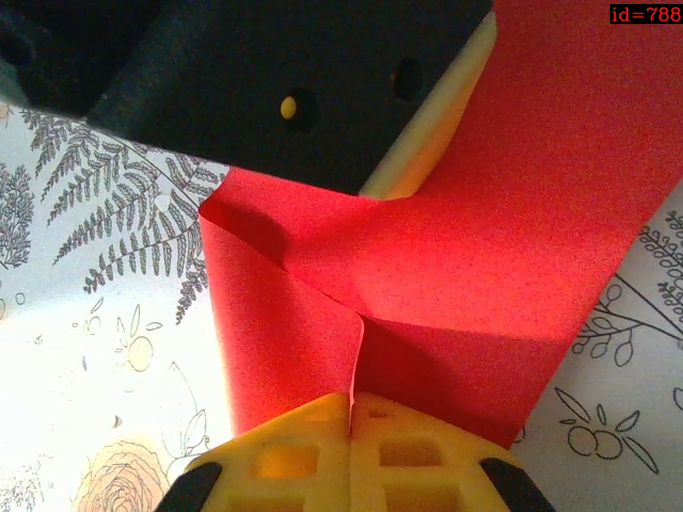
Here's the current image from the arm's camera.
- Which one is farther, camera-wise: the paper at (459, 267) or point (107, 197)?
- Point (107, 197), it's more distant.
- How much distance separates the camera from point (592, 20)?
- Maybe 3.6 inches.
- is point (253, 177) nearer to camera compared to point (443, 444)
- no
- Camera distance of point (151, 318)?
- 5.1 inches from the camera.
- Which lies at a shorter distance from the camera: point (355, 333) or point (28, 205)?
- Closer: point (355, 333)
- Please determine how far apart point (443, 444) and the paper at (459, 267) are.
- My estimate is 1.5 inches.
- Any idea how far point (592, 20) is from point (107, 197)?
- Roughly 6.1 inches in a straight line.
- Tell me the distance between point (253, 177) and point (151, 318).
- Just about 2.1 inches.
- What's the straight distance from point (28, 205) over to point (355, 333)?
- They're about 6.1 inches apart.
